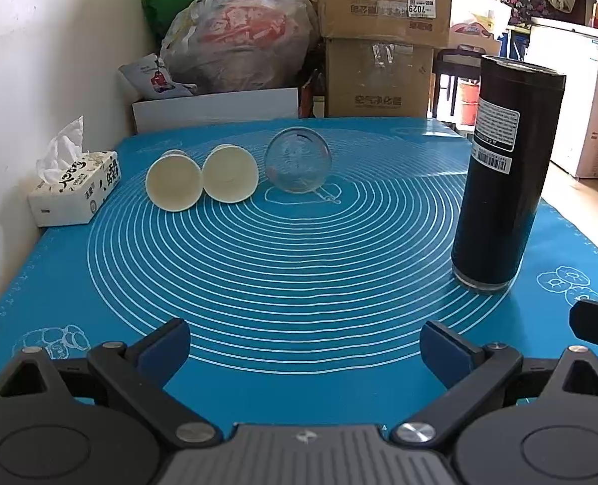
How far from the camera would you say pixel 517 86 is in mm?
195

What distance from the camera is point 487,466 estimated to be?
0.046 m

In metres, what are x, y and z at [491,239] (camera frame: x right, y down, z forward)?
(0.148, -0.001, 0.261)

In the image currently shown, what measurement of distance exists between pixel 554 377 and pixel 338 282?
244mm

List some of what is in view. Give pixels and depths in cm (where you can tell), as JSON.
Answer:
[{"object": "tall black cup", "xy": [502, 178], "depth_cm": 23.3}, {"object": "tissue box", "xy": [73, 187], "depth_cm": 37.8}, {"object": "clear glass", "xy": [300, 160]}, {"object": "blue mat", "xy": [307, 268], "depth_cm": 33.0}]

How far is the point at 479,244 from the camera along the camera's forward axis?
10.61 inches

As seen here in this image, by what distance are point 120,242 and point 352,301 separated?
0.823ft

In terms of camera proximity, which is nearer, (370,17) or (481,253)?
(481,253)

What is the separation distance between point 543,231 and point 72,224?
560 millimetres

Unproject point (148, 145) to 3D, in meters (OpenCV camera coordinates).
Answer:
(-0.279, -0.178, 0.637)

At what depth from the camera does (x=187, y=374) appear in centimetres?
23.7

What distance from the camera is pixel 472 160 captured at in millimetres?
254

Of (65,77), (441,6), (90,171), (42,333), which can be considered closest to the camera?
(42,333)

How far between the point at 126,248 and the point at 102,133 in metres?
0.356

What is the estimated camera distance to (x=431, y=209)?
1.347 feet

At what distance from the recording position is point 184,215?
1.357 ft

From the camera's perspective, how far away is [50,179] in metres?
0.378

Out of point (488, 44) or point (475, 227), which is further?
point (488, 44)
